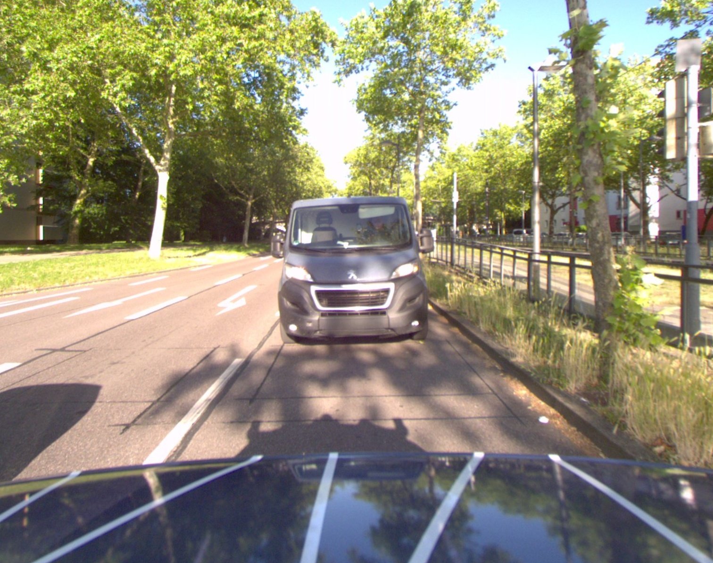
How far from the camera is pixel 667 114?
5790mm

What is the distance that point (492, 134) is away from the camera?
134 ft

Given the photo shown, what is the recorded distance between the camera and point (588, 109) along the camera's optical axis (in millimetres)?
4230

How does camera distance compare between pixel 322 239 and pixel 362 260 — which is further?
pixel 322 239

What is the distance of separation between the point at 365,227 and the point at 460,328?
7.14 feet

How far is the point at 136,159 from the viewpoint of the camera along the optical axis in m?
33.3

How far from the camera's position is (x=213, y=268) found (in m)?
21.6

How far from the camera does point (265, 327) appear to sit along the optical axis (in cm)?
800

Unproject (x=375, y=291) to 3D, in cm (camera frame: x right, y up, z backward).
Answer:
(19, -12, -548)

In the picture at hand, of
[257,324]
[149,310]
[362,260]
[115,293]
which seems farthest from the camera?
[115,293]

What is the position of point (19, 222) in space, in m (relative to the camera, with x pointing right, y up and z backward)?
(-31.00, 5.38, -37.06)

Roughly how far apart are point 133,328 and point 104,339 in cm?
93

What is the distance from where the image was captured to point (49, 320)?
9.01 m

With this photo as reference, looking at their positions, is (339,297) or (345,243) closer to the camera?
(339,297)

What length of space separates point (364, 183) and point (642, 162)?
29.8m

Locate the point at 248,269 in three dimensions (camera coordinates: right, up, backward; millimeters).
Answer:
(-5506, 626, -21022)

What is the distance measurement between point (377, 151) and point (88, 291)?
21.7 meters

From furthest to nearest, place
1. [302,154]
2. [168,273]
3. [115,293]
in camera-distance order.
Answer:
1. [302,154]
2. [168,273]
3. [115,293]

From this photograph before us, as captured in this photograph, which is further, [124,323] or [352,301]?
[124,323]

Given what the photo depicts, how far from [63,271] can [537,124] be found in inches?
662

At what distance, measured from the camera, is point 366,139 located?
26.5 meters

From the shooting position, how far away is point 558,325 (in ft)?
22.3

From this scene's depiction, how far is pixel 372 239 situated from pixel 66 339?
562cm
